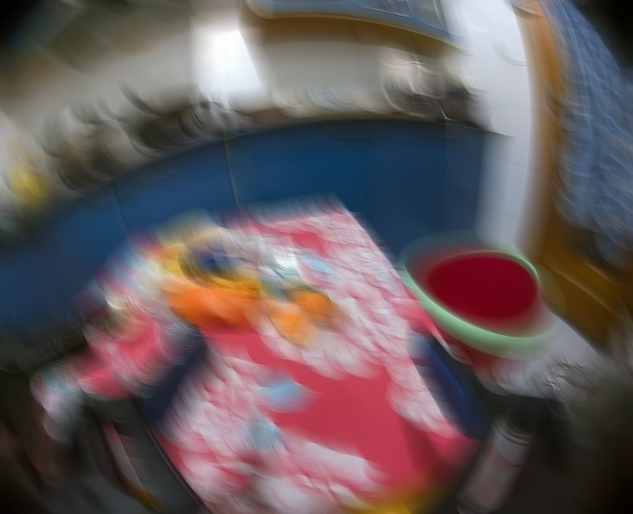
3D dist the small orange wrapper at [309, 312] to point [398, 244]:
813 millimeters
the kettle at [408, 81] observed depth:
750 millimeters
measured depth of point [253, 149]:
644 millimeters
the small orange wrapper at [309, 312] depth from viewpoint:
247 millimeters
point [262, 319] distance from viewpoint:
267 millimeters
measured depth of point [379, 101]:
1137 millimeters
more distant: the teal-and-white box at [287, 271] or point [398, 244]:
point [398, 244]
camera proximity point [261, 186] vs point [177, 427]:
point [177, 427]
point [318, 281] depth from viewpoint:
321 millimeters
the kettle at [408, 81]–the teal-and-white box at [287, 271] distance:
975 millimeters
